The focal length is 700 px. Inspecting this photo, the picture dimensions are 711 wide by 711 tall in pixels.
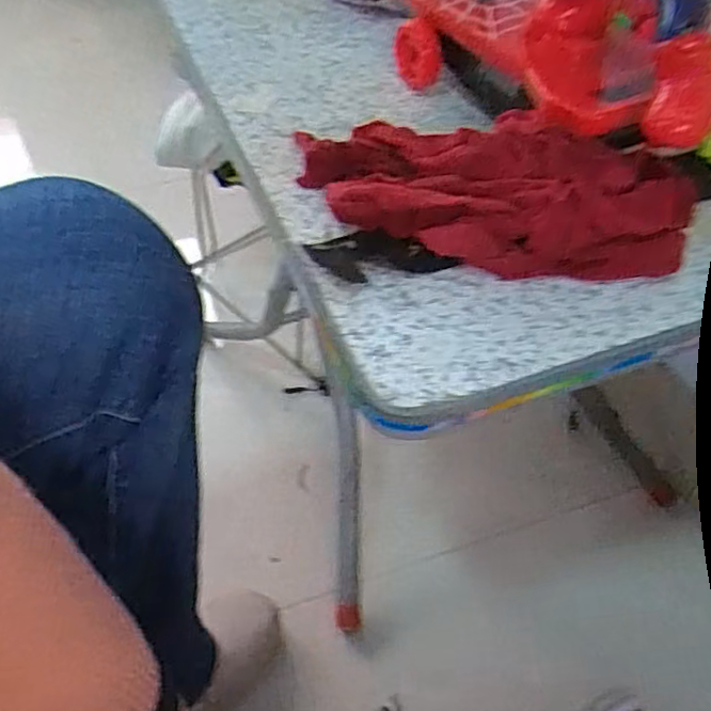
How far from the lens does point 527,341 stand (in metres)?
0.30

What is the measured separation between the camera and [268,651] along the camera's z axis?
60.2cm

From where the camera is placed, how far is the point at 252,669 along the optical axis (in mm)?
591

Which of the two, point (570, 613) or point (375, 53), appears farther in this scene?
point (570, 613)

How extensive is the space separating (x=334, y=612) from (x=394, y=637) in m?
0.06

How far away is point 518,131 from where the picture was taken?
32.2cm

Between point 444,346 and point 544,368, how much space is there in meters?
0.04

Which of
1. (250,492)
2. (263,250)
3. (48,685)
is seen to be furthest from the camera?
(263,250)

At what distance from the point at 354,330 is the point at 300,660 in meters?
0.44

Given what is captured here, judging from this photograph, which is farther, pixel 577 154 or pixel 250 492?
pixel 250 492

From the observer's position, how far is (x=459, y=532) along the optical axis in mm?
706

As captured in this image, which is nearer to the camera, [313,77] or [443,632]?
[313,77]

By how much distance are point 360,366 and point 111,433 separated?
0.13m

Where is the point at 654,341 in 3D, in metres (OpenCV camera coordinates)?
(0.127, -0.006, 0.300)

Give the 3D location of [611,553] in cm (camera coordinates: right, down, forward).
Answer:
(25.1, 19.5, 69.2)

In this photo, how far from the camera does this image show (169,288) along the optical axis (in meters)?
0.34

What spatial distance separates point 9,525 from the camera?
0.824 feet

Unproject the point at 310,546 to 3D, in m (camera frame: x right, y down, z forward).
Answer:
(-0.046, 0.191, 0.698)

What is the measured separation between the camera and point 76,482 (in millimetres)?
338

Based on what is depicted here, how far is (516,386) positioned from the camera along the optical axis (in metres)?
0.28

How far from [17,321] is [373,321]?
15.1 centimetres

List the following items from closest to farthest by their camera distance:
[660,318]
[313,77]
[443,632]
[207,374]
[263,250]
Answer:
1. [660,318]
2. [313,77]
3. [443,632]
4. [207,374]
5. [263,250]

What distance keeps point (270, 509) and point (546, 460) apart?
299 millimetres
